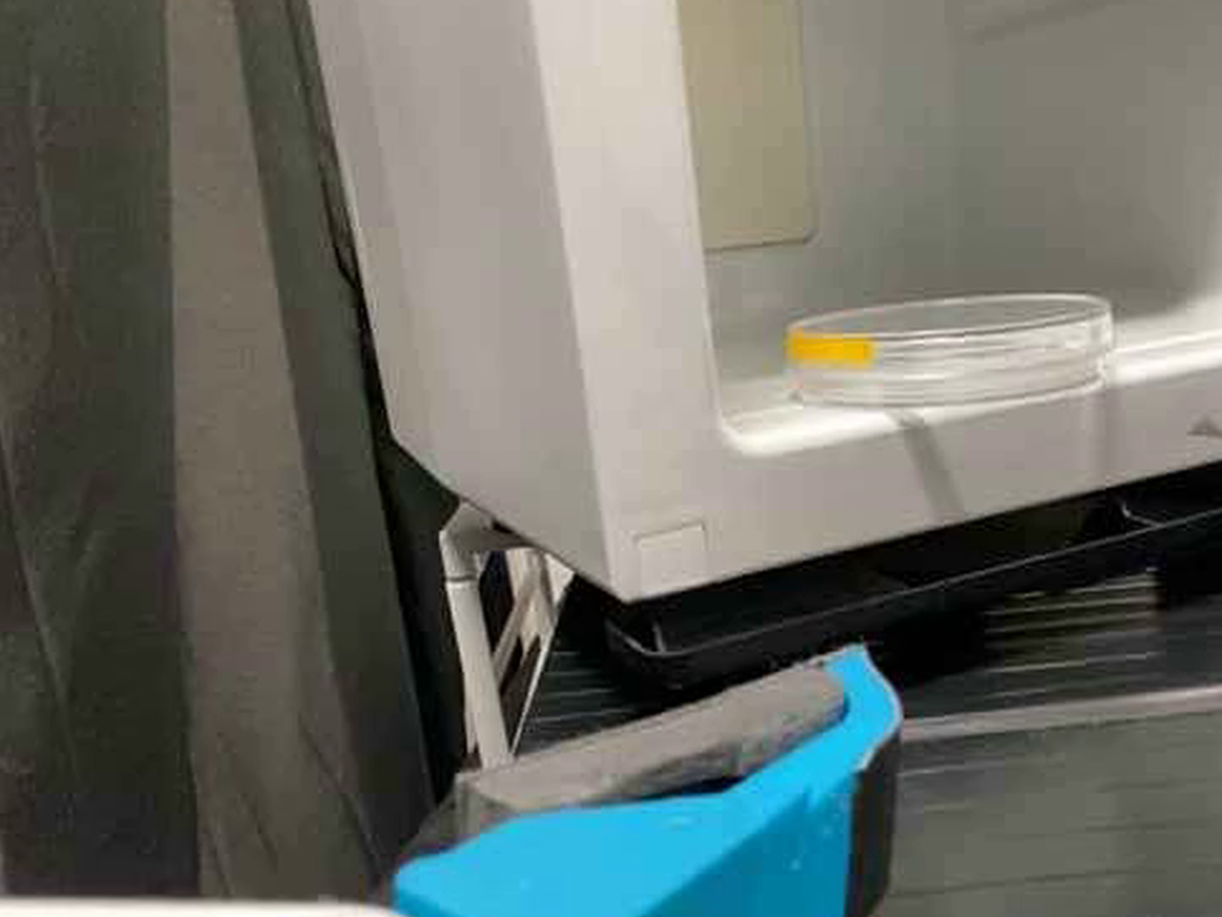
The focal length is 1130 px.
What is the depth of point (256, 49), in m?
0.614
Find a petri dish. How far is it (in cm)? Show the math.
Position in the image: (1001, 347)
Edges: (789, 363), (1111, 339)
Apparent size = √((1111 - 789)² + (363 - 339)²) = 323 px
Actual size ≈ 9.1 cm
Distance from the camera = focal length · actual size / apparent size = 1130 · 9.1 / 323 = 31.8 cm
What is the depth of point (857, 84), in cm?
57.9
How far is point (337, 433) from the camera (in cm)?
66.9
